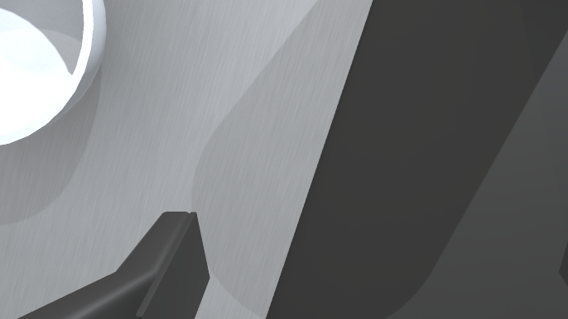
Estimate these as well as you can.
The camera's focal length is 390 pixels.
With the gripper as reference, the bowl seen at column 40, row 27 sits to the left.
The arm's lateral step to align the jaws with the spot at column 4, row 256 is 147 mm left.
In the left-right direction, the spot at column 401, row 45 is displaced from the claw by 12 mm right.
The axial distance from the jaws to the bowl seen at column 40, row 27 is 78 mm.
